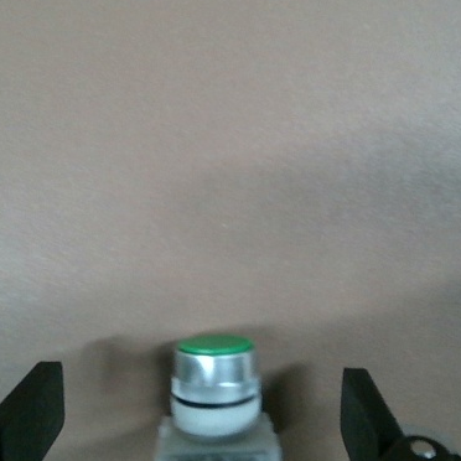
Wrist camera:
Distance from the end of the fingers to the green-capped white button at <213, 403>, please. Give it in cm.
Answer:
Roughly 2.5 cm
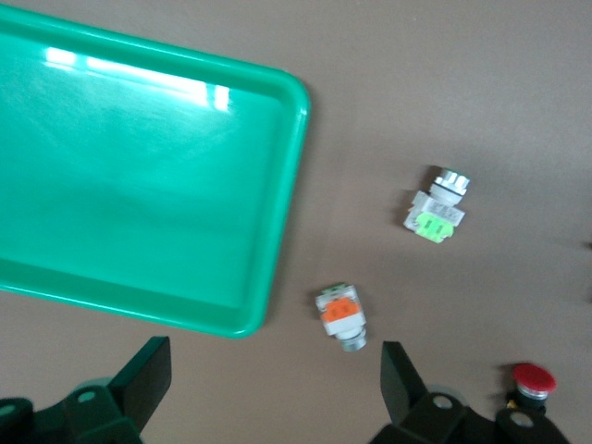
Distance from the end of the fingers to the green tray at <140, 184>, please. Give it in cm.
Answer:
Roughly 24.2 cm
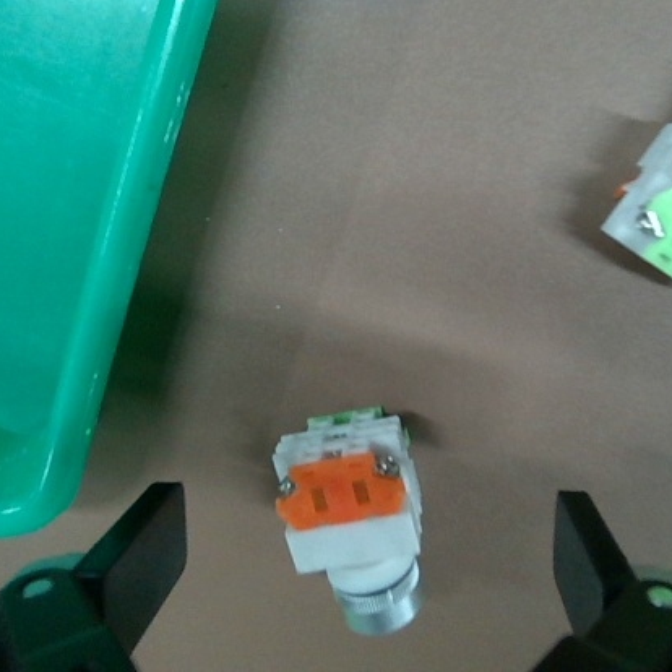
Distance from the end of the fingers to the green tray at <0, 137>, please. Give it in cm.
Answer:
Roughly 14.9 cm
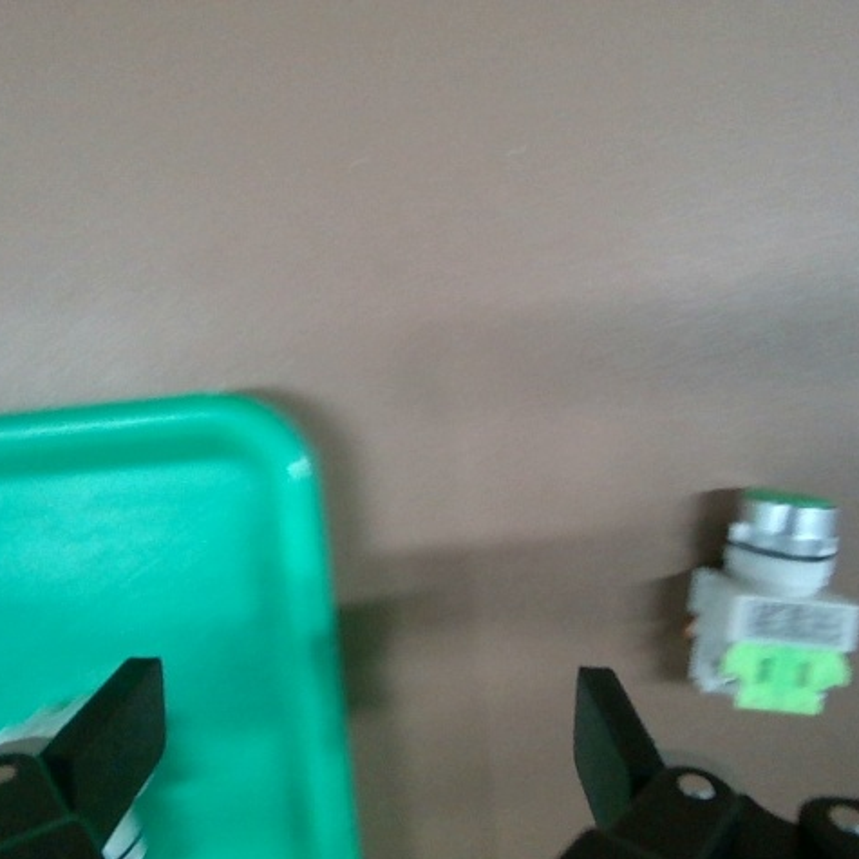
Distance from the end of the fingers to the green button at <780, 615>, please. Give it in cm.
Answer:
Roughly 12.1 cm
